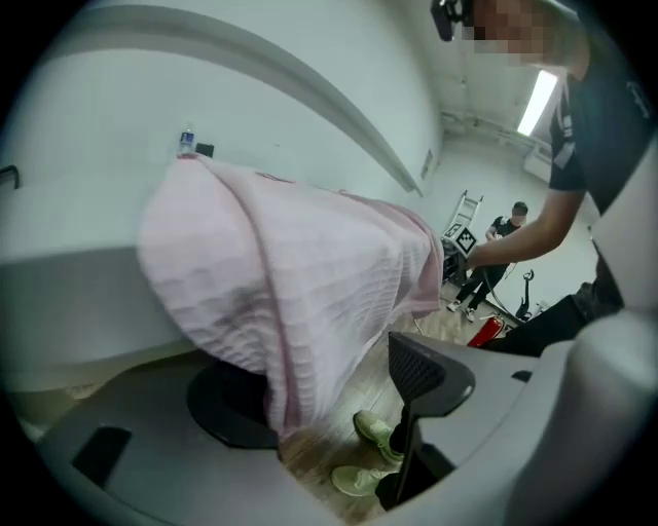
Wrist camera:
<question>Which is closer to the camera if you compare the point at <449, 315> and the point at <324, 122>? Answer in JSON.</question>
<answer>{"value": "point at <324, 122>"}</answer>
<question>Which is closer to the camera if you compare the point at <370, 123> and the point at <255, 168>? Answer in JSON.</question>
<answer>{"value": "point at <255, 168>"}</answer>
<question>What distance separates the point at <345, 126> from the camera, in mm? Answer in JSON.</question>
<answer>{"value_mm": 1027}</answer>
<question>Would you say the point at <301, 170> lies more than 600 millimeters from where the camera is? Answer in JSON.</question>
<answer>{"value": true}</answer>
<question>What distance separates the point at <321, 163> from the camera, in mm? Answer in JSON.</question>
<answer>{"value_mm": 1089}</answer>
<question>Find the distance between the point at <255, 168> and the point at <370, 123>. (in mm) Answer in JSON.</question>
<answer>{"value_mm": 985}</answer>
